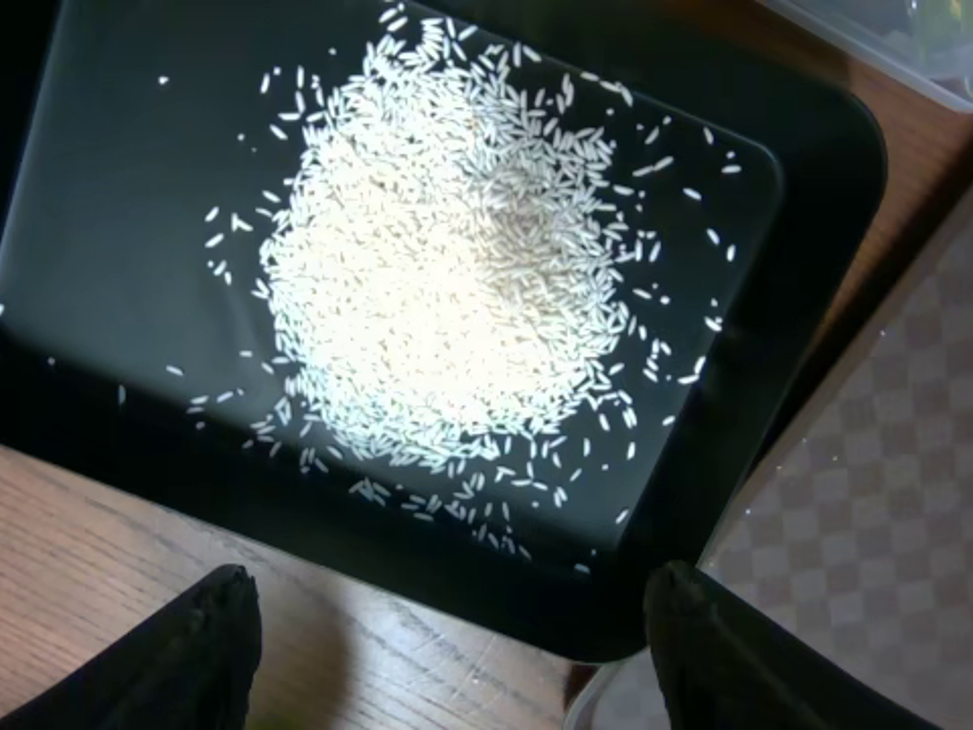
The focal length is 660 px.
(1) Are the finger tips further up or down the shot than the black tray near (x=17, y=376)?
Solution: Down
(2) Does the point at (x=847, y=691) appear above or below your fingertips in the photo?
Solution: Below
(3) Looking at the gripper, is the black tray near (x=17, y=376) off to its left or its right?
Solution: Left
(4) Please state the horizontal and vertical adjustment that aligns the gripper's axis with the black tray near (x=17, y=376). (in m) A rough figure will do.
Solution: Left by 0.16 meters, down by 0.04 meters
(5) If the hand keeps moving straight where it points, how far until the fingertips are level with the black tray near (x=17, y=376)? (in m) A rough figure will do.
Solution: 0.14 meters
